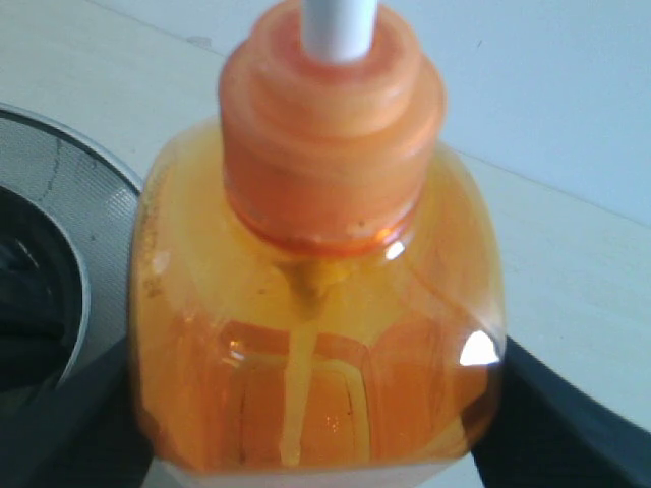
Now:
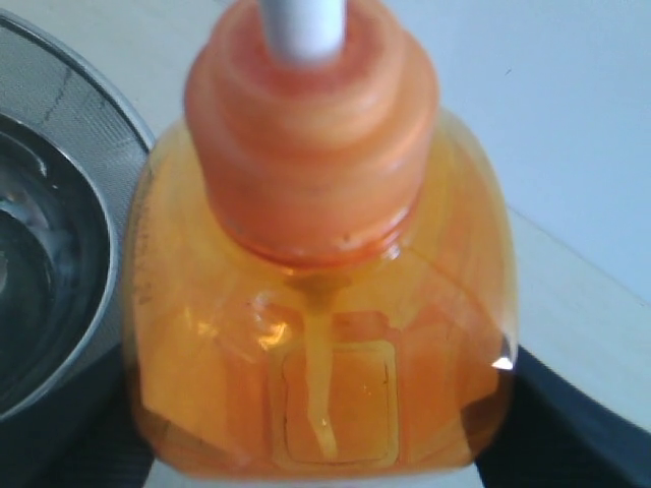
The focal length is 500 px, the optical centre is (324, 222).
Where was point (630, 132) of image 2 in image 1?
[608, 80]
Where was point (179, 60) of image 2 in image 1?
[164, 107]
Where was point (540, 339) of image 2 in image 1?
[563, 299]
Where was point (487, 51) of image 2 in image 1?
[450, 34]
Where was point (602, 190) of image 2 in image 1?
[597, 142]
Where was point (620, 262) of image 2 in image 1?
[634, 208]
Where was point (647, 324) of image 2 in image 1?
out of view
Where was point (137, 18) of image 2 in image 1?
[119, 78]
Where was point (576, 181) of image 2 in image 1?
[568, 138]
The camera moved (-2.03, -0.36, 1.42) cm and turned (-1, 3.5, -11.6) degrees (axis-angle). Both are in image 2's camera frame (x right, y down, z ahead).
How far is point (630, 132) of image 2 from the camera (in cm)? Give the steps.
In image 1: (608, 80)
Lens distortion: small
With the camera's turn undone = (608, 80) rotated by (1, -3.5, 11.6) degrees = (593, 131)
Disparity in x = 593 − 630 = -37 px
Pixels from centre = 593 − 324 = 269 px
Depth = (focal length × move right − pixels from centre × move ahead) ÷ disparity = (500 × (-2.03) − 269 × 1.42) ÷ (-37) = (-1015 − 381.98) ÷ (-37) = -1396.98 ÷ (-37) = 37.8 cm
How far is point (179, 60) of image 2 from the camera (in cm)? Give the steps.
In image 1: (164, 107)
Lens distortion: small
With the camera's turn undone = (164, 107) rotated by (1, -3.5, 11.6) degrees = (157, 62)
Disparity in x = 157 − 179 = -22 px
Pixels from centre = 157 − 324 = -167 px
Depth = (focal length × move right − pixels from centre × move ahead) ÷ disparity = (500 × (-2.03) − (-167) × 1.42) ÷ (-22) = (-1015 − (-237.14)) ÷ (-22) = -777.86 ÷ (-22) = 35.4 cm
